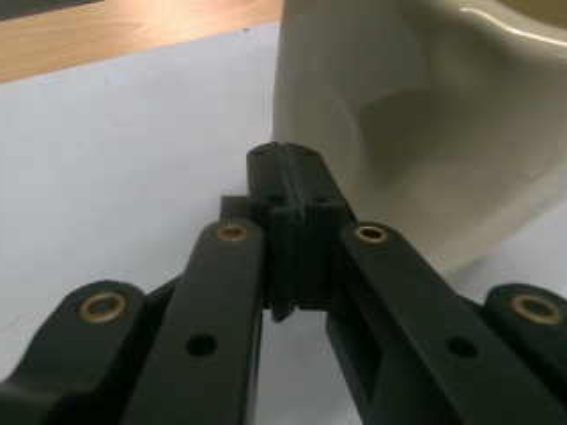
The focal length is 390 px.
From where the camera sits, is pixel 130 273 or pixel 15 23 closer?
pixel 130 273

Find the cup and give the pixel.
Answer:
(445, 114)

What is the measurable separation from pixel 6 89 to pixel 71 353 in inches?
7.73

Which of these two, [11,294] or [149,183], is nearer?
[11,294]

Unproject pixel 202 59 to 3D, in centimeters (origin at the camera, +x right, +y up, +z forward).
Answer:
(-4.6, 8.7, 21.4)

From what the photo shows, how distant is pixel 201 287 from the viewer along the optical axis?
65mm

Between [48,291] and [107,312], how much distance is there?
0.095m

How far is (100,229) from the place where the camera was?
0.151 m

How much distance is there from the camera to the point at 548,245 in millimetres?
167

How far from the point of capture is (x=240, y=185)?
0.556 ft

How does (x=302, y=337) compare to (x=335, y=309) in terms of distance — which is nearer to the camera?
(x=335, y=309)

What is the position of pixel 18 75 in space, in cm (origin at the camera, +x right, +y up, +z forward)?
(-16.4, 8.5, 22.5)

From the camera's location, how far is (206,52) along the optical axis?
0.218m

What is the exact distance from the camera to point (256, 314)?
2.39 inches

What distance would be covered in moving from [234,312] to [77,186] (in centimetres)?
13.3

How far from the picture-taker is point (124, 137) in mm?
178

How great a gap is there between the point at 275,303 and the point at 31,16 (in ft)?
0.957

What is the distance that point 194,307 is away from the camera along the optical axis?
6.0cm
